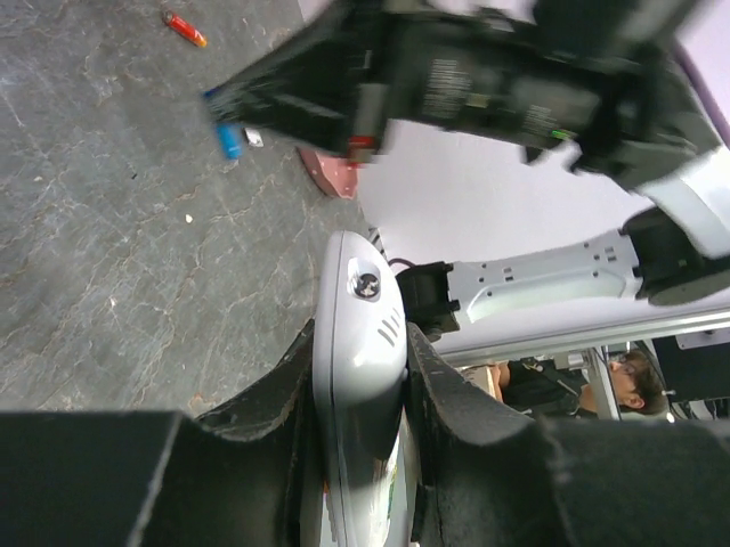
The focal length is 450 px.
| closer one (the spot at pixel x=204, y=138, the spot at pixel x=168, y=334) | The spot at pixel x=168, y=334 |
| closer one (the spot at pixel x=216, y=296, the spot at pixel x=35, y=406) | The spot at pixel x=35, y=406 |
| closer one (the spot at pixel x=341, y=480, the spot at pixel x=541, y=402) | The spot at pixel x=341, y=480 |
| the spot at pixel x=594, y=177 distance to camera | 74.9 cm |
| the spot at pixel x=216, y=296 distance from the spot at pixel x=541, y=402 | 143.5 cm |
